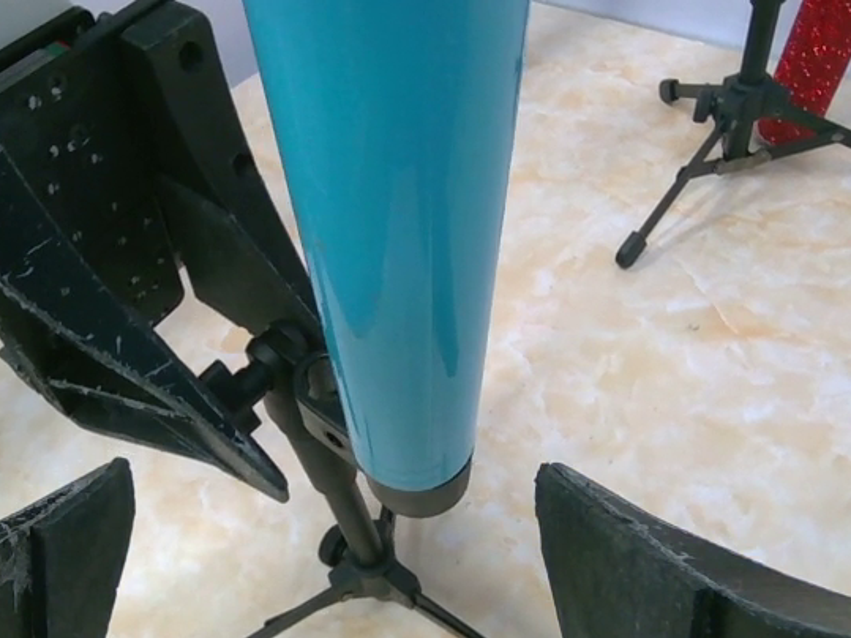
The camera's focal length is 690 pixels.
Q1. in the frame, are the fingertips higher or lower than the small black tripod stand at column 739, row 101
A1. Lower.

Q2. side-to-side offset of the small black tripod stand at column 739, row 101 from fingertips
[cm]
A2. Right 24.1 centimetres.

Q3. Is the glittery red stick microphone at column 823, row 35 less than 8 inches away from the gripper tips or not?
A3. No.

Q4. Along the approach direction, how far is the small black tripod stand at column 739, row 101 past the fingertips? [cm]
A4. 31.7 centimetres.

